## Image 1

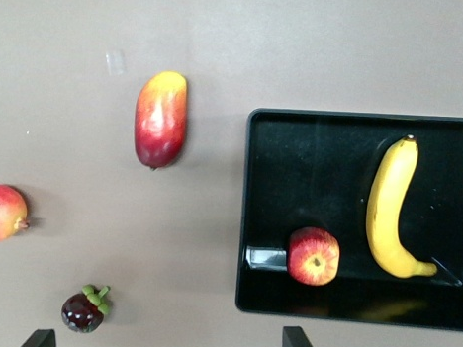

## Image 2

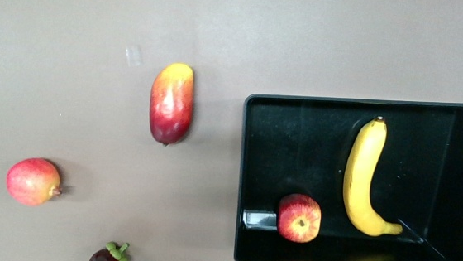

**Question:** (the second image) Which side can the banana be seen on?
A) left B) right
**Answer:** B

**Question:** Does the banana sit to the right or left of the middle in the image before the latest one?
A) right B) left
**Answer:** A

